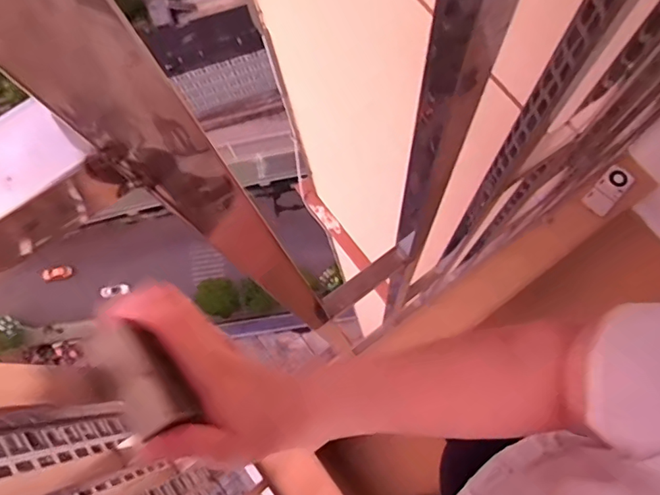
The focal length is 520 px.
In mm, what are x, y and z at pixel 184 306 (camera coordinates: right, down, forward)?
(-92, 37, 334)

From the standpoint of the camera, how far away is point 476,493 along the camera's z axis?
484 mm

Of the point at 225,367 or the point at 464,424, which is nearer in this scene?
the point at 225,367

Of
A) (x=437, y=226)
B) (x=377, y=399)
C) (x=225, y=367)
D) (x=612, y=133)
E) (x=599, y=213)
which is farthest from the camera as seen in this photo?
(x=599, y=213)

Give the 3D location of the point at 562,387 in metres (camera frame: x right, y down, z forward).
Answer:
(0.182, 0.109, 0.390)

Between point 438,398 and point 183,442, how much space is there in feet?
0.702

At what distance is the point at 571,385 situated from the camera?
0.388 meters

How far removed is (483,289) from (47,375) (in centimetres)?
135.6

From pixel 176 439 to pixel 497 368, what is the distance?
0.249 m

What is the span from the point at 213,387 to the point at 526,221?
1298mm

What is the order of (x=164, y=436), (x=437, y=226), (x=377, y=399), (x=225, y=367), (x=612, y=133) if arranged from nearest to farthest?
(x=164, y=436), (x=225, y=367), (x=377, y=399), (x=437, y=226), (x=612, y=133)

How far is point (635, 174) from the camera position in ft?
4.781

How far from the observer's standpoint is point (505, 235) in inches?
57.83

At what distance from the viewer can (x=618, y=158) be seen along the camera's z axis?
58.69 inches

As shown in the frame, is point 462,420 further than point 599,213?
No

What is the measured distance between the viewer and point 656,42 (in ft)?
1.628

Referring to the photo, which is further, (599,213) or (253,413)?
(599,213)

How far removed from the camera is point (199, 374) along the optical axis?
0.322m

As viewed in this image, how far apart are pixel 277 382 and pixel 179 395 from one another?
0.076 meters

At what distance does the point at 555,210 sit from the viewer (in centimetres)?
141.9

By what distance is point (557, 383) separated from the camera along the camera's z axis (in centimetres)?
39.2

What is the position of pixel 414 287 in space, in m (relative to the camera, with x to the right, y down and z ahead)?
(0.166, 0.079, 0.994)

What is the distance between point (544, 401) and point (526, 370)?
0.094ft
